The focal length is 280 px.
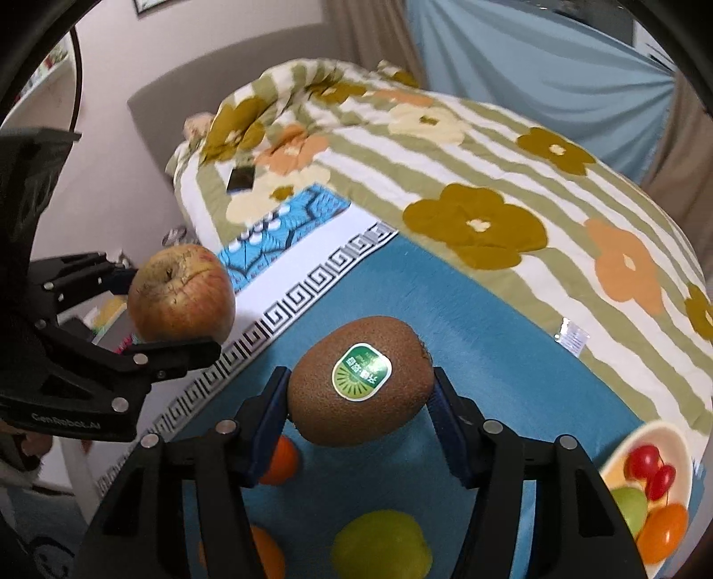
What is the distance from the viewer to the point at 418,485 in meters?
0.15

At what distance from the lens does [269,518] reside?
13.9cm

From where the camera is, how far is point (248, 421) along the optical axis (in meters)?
0.08

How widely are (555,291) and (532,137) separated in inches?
25.41

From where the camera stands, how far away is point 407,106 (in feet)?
2.49

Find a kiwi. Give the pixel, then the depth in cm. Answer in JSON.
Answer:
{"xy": [360, 381], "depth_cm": 9.4}

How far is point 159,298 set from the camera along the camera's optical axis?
0.11 metres

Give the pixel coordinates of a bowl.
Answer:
(622, 450)

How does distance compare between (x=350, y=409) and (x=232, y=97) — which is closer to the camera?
(x=350, y=409)

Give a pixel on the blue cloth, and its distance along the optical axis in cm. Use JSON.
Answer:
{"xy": [468, 356], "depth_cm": 18.7}

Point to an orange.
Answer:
(279, 461)

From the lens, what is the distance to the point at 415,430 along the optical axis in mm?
165

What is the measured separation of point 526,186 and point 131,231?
57.98 inches

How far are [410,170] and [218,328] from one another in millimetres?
631

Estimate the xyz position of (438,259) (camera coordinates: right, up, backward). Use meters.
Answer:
(0.074, 0.041, -0.238)

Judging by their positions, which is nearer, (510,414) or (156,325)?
(156,325)

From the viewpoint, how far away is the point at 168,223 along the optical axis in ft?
3.32

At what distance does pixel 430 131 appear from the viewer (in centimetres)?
68.9

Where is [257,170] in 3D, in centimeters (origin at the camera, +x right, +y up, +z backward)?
(-30.3, 40.7, -71.8)

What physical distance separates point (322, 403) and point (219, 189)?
767 mm

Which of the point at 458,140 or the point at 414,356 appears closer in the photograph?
the point at 414,356
